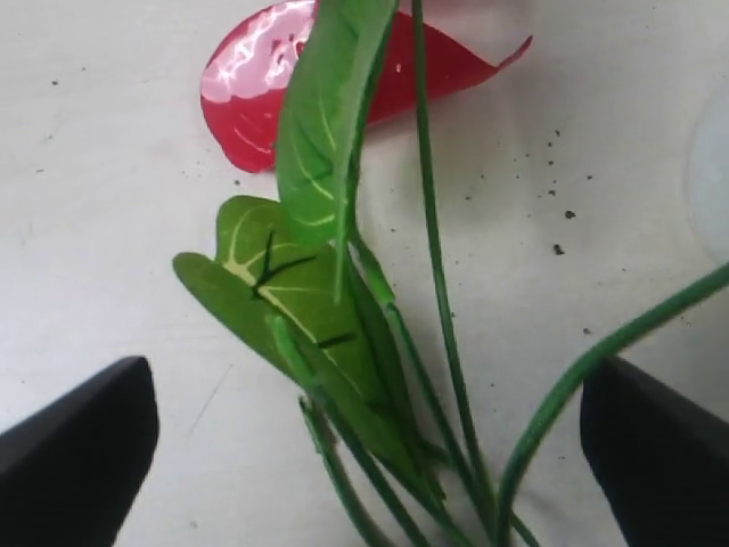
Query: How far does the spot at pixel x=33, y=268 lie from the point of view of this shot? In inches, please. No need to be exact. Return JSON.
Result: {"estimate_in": 7}
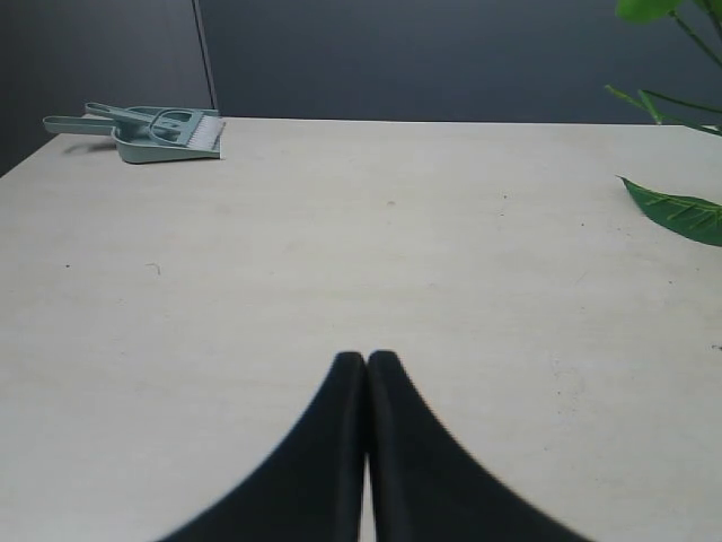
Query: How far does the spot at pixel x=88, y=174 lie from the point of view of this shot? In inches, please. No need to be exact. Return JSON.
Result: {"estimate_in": 23}
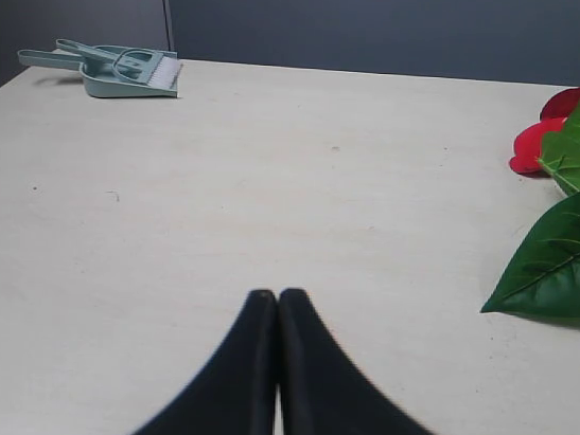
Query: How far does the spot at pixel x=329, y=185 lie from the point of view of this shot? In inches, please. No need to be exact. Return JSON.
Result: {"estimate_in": 18}
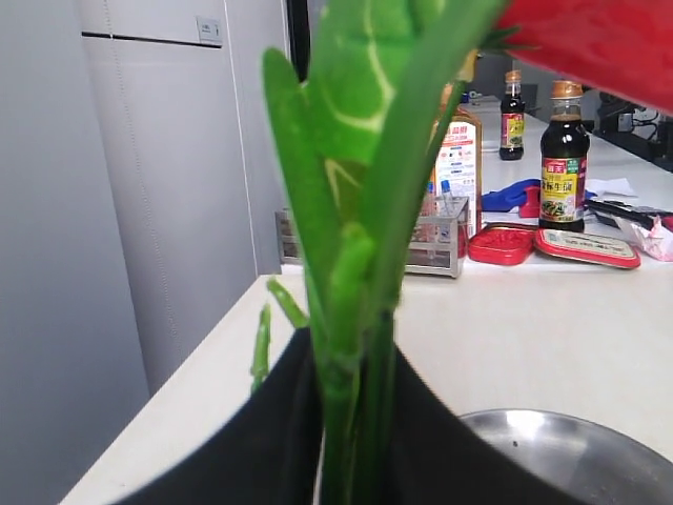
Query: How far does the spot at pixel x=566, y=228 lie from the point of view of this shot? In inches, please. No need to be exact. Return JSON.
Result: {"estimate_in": 31}
